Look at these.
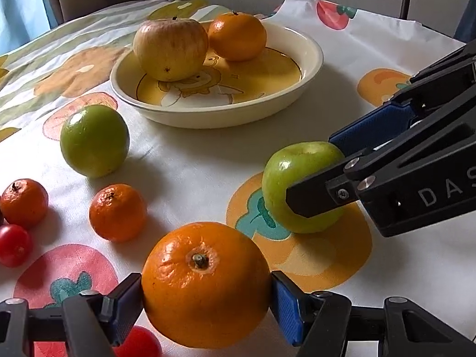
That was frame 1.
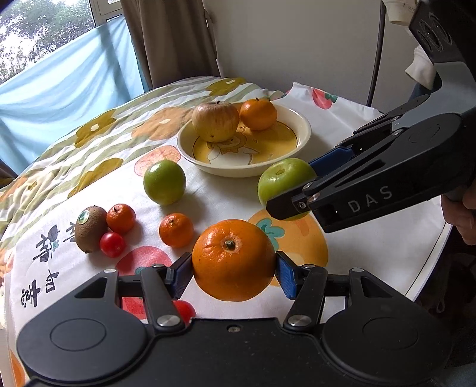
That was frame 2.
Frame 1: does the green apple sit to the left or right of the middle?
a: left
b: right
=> a
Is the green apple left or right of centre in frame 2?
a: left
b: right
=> a
